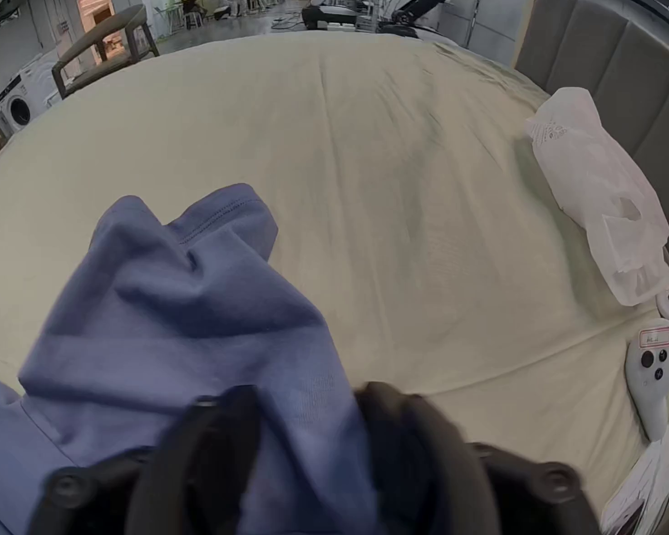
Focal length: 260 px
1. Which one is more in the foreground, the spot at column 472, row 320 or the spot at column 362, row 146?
spot at column 472, row 320
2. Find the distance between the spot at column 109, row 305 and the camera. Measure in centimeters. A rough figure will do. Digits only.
10
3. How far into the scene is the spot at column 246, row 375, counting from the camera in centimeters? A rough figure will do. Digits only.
10
